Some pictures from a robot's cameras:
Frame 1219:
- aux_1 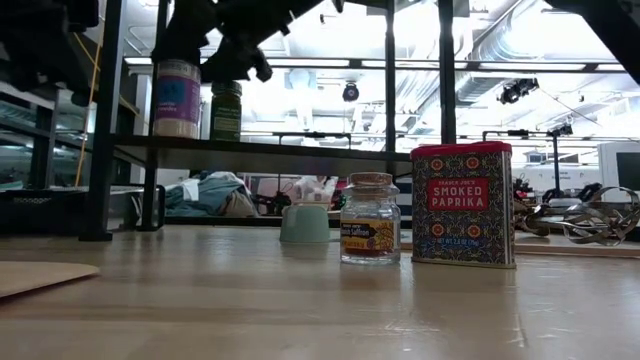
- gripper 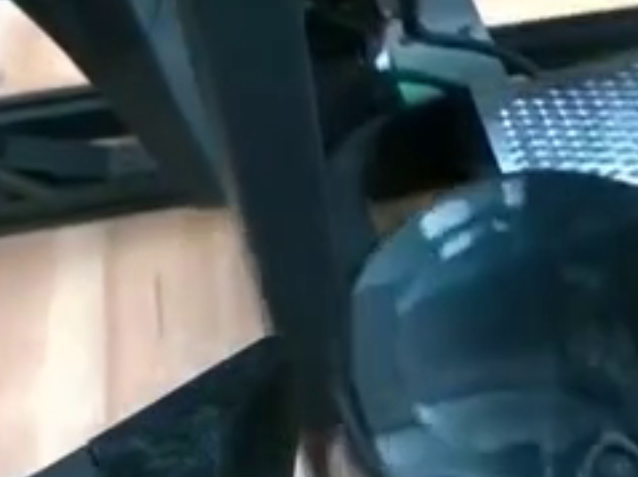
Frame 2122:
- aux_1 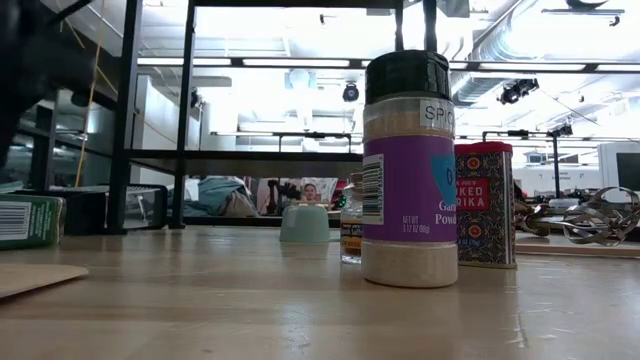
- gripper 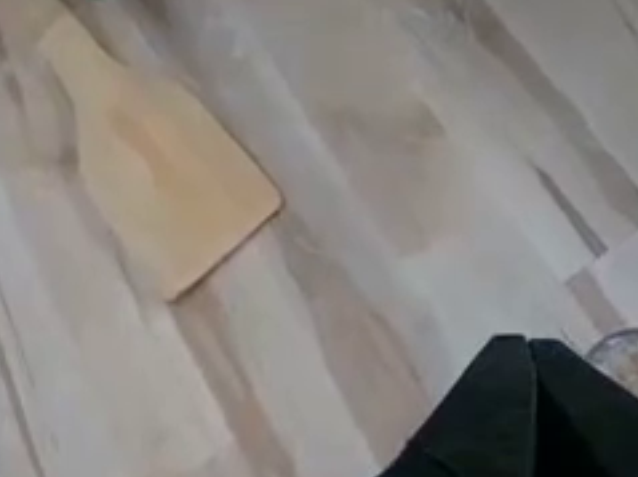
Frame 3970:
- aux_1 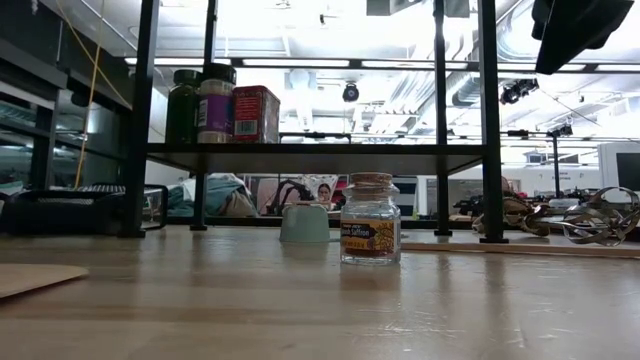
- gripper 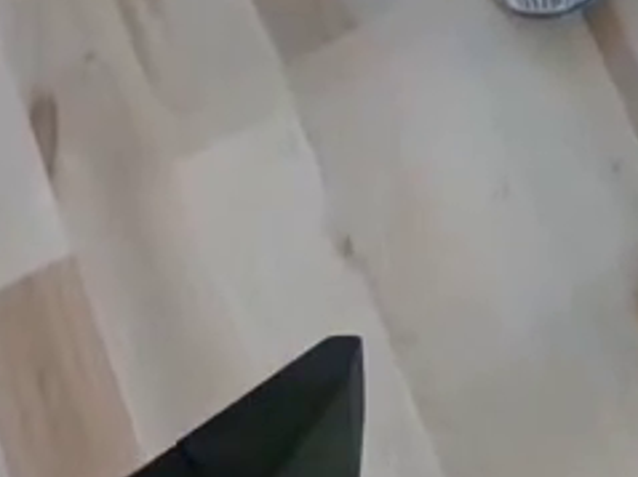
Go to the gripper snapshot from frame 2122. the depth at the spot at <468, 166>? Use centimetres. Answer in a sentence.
Measured from the camera, the spot at <468, 166> is 33.1 centimetres away.
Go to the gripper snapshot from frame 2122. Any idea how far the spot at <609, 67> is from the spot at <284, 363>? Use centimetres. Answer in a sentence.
The estimated distance from the spot at <284, 363> to the spot at <609, 67> is 16.9 centimetres.
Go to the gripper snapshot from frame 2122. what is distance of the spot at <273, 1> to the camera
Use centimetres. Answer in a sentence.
The distance from the camera to the spot at <273, 1> is 39.0 centimetres.
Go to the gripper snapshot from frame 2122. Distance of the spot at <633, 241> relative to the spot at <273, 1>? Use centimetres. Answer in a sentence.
The spot at <273, 1> and the spot at <633, 241> are 19.3 centimetres apart.
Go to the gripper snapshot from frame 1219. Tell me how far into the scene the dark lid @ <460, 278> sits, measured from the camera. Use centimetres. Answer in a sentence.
The dark lid @ <460, 278> has a depth from the camera of 8.8 centimetres.
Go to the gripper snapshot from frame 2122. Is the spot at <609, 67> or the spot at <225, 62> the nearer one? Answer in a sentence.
Out of the spot at <609, 67> and the spot at <225, 62>, closest to the camera is the spot at <609, 67>.
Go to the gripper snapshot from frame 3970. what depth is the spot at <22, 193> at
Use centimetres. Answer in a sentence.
The distance between the lens and the spot at <22, 193> is 30.4 centimetres.
